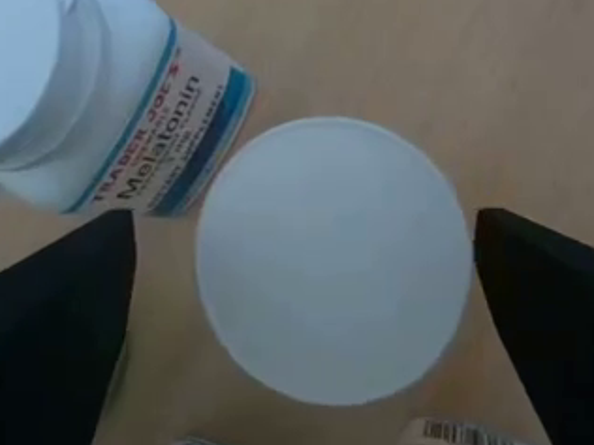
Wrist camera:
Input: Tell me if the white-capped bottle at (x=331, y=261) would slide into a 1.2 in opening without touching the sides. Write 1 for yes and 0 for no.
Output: 0
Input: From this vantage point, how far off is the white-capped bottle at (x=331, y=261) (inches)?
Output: The distance from the camera to the white-capped bottle at (x=331, y=261) is 3.6 in.
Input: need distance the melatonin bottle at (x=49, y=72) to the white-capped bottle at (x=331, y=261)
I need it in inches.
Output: distance from the melatonin bottle at (x=49, y=72) to the white-capped bottle at (x=331, y=261) is roughly 2.0 in
